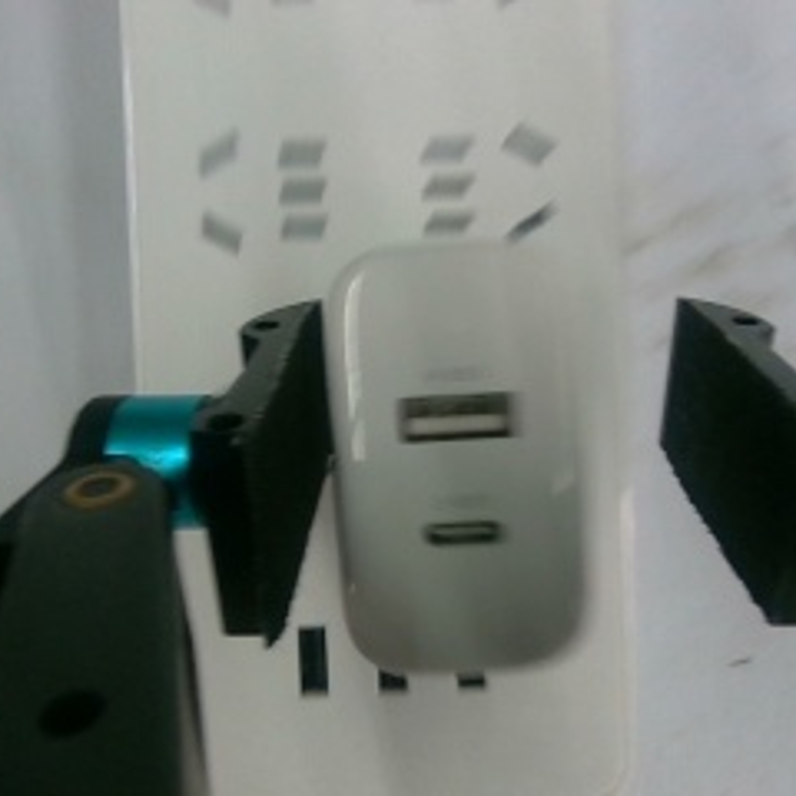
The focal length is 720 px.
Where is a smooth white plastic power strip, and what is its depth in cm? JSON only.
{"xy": [356, 124], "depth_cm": 12.6}
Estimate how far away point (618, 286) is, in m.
0.127
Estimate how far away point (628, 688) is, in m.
0.128
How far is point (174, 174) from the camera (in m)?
0.126
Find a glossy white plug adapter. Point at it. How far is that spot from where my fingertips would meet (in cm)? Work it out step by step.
Where the fingertips would meet: at (497, 439), depth ≈ 11.2 cm
Glossy white plug adapter: at (459, 465), depth ≈ 10.5 cm
Forward = object depth - fingertip depth = 10.5 - 11.2 = -0.7 cm
Right of the fingertips ≈ -0.6 cm
Down from the fingertips ≈ 0.3 cm
Total distance = √(forward² + right² + down²) = √((-0.7)² + (-0.6)² + 0.3²) = 1.0 cm
